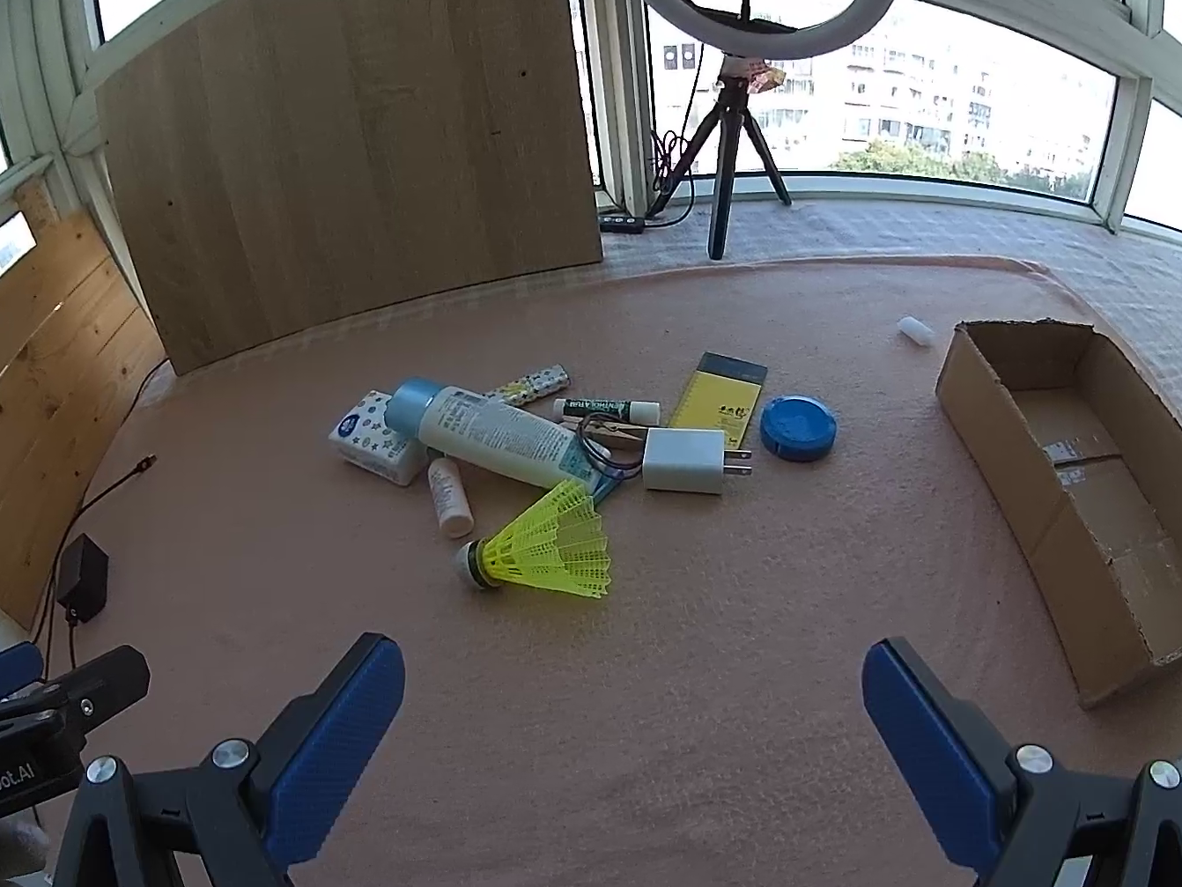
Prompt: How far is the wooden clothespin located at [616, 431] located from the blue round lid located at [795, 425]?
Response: 4.4 inches

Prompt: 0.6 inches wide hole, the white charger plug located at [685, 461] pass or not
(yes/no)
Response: no

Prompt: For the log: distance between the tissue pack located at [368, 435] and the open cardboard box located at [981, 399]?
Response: 15.8 inches

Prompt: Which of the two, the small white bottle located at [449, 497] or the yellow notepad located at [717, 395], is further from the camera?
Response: the yellow notepad

